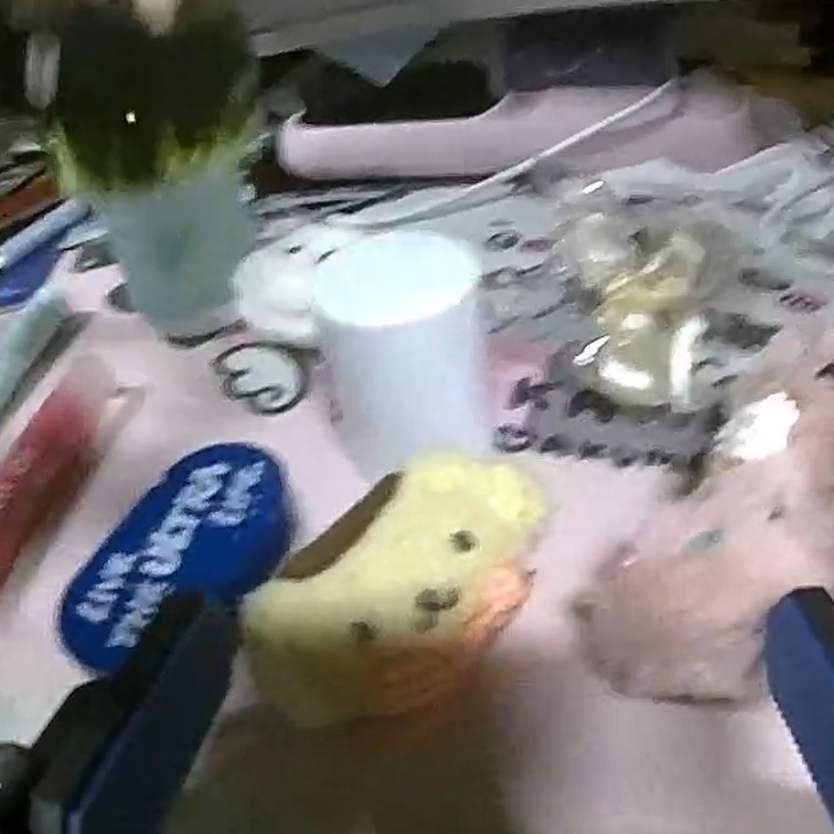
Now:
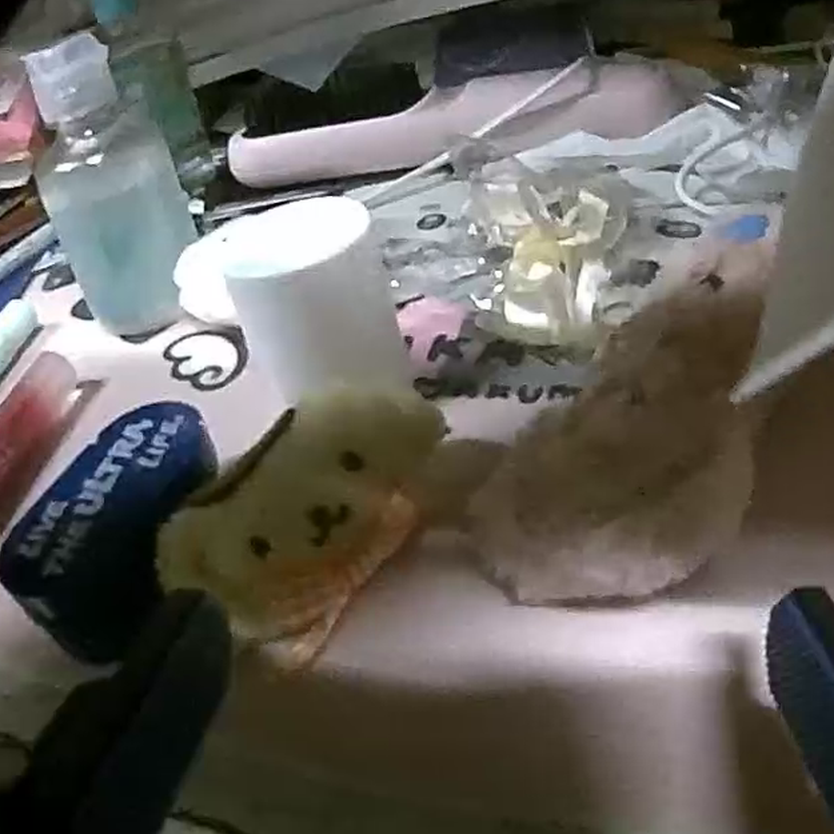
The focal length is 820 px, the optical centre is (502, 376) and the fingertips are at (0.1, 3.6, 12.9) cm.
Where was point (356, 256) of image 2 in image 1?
[461, 309]
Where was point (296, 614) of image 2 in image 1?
[401, 702]
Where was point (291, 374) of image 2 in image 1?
[382, 424]
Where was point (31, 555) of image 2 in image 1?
[95, 618]
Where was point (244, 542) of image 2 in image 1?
[347, 626]
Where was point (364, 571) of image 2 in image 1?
[468, 657]
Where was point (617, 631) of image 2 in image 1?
[721, 732]
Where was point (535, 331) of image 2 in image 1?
[634, 391]
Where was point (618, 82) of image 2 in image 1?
[703, 109]
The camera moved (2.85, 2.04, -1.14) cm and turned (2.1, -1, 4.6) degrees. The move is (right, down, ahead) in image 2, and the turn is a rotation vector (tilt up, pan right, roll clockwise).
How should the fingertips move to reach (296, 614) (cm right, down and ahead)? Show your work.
In image 1: (401, 702)
Lens distortion: large, but it mostly cancels out here
Without the rotation = (401, 702) rotated by (-2.1, 1, -4.6) degrees = (442, 743)
Parallax in x = 442 - 296 = 146 px
Pixels from centre = 442 - 502 = -60 px
Depth = (focal length × move right - pixels from centre × move ahead) / parallax = (820 × 2.85 - (-60) × (-1.14)) / 146 = (2337 - 68.4) / 146 = 2268.6 / 146 = 15.5 cm
Right of the camera ≈ -4.1 cm
Down from the camera ≈ 4.7 cm
From the fingertips = (right, down, depth) - fingertips = (-4.1, 4.7, 15.5) - (0.1, 3.6, 12.9) = (-4.2, 1.1, 2.6) cm
If I closed now, would that point be between the fingertips? no
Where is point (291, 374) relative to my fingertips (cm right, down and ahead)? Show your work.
In image 1: (382, 424)
Lens distortion: small
Without the rotation = (382, 424) rotated by (-2.1, 1, -4.6) degrees = (402, 463)
Parallax in x = 402 - 291 = 111 px
Pixels from centre = 402 - 502 = -100 px
Depth = (focal length × move right - pixels from centre × move ahead) / parallax = (820 × 2.85 - (-100) × (-1.14)) / 111 = (2337 - 114) / 111 = 2223 / 111 = 20.0 cm
Right of the camera = (x - centre x) × depth / focal length = (291 - 502) × 20.0 / 820 = -5.1 cm
Down from the camera = (y - centre y) × depth / focal length = (374 - 376) × 20.0 / 820 = 0.0 cm
From the fingertips = (right, down, depth) - fingertips = (-5.1, 0.0, 20.0) - (0.1, 3.6, 12.9) = (-5.2, -3.6, 7.1) cm
If I closed now, would that point be between the fingertips? no
